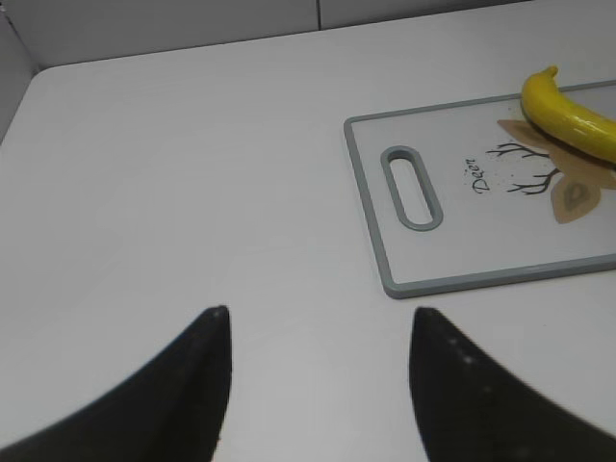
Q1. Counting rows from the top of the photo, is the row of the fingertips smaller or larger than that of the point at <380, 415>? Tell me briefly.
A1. The row number is smaller for the fingertips.

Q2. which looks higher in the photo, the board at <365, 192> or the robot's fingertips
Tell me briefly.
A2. In the photo, the board at <365, 192> appears higher than the robot's fingertips.

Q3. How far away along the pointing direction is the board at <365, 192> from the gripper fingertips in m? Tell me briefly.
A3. Still 0.323 m.

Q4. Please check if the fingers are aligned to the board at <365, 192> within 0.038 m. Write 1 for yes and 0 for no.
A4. 0

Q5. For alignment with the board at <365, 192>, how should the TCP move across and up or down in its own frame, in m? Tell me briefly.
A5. Shift 0.047 m to the right and 0.062 m down.

